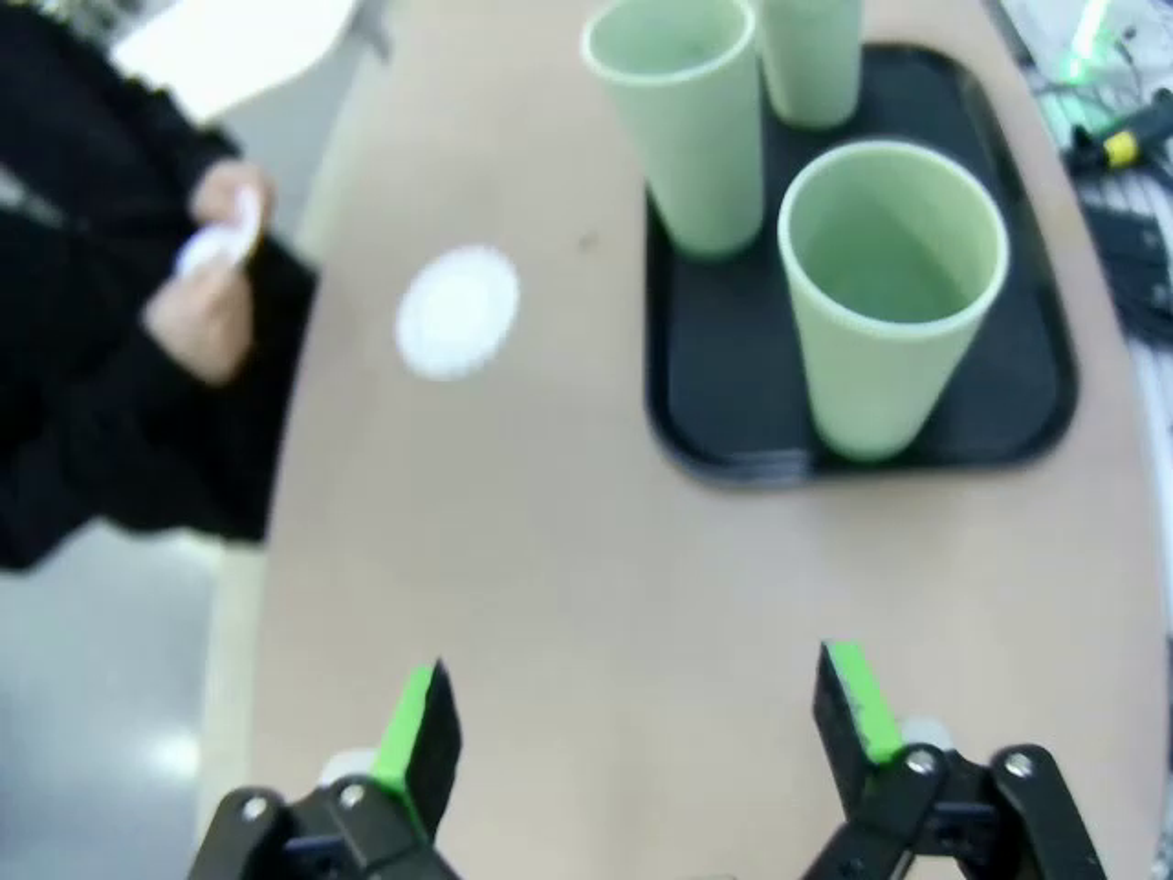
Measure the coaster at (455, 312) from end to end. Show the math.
Physical span ≈ 11.0 cm
Opposite edges: (416, 374), (498, 250)
Apparent span = √((498 - 416)² + (374 - 250)²) = 149 px
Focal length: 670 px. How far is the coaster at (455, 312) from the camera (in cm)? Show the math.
Distance = focal length × physical span / apparent span = 670 × 11.0 / 149 = 49.5 cm
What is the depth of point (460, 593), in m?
0.40
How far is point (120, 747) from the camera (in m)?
1.48
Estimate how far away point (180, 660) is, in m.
1.54
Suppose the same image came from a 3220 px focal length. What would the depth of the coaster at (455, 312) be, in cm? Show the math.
Distance = focal length × physical span / apparent span = 3220 × 11.0 / 149 = 237.7 cm
